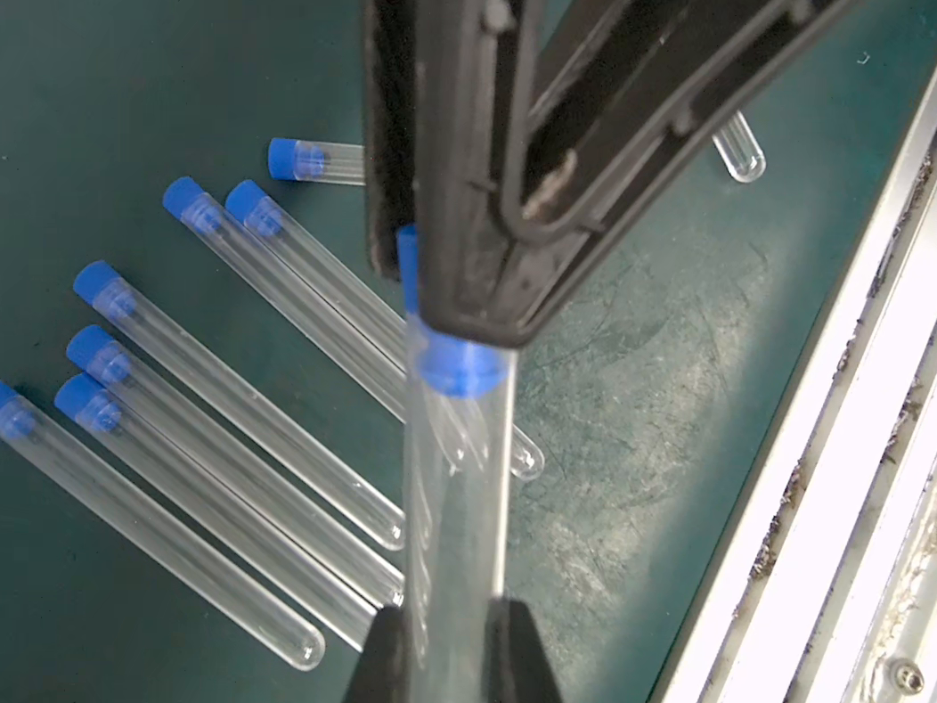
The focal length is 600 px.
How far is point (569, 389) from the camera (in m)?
0.237
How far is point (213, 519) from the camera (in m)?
0.224
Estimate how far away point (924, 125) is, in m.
0.257
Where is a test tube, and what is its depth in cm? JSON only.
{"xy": [49, 446], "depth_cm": 22.7}
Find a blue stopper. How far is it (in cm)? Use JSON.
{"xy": [96, 354], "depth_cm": 22.8}
